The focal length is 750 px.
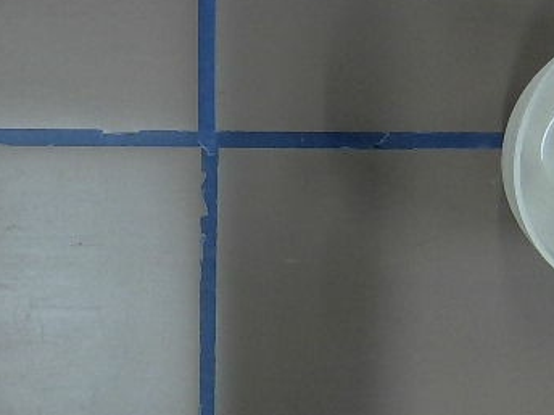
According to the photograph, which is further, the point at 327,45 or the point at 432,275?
the point at 432,275

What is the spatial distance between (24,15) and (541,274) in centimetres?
34.8

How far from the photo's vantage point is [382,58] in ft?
1.465

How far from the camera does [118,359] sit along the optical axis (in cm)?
46.0

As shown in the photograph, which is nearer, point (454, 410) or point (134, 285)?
point (134, 285)

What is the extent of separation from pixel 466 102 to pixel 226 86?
14.2 centimetres

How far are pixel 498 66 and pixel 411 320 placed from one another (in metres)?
0.161

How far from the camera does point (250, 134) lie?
0.446 meters

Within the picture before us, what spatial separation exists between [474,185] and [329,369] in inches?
5.65

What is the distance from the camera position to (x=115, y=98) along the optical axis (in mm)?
435

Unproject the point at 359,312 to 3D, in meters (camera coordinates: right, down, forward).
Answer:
(0.051, 0.066, 0.470)

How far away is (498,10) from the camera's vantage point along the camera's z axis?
44.9 centimetres

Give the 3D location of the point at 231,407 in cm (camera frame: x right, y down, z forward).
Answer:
(-2.9, 12.7, 47.1)

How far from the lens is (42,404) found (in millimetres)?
459

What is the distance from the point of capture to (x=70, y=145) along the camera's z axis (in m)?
0.437

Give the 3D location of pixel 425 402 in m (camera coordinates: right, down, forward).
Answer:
(0.094, 0.124, 0.483)

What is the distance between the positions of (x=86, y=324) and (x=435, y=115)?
0.810 ft

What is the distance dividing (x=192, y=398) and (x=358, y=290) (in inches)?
4.90

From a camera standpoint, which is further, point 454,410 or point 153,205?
point 454,410

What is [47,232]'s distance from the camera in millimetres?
443

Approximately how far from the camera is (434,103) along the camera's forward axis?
45.4cm
